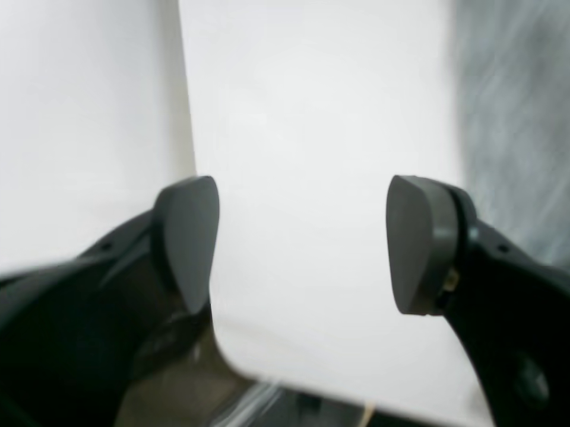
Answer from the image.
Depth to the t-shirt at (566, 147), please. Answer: 18.9cm.
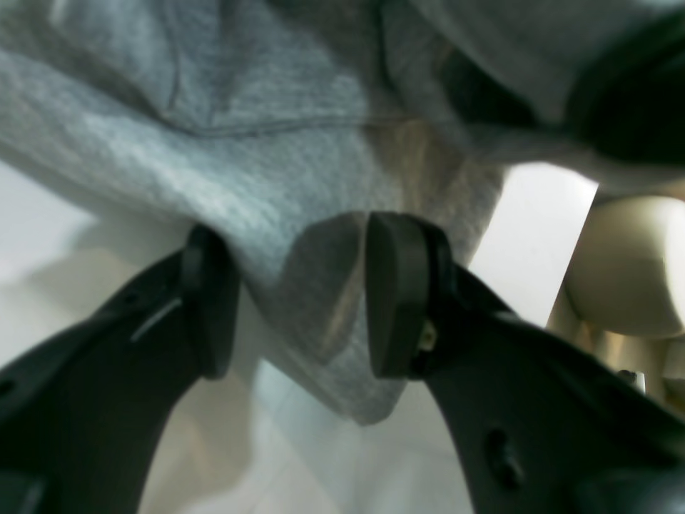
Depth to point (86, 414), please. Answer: 5.8cm.
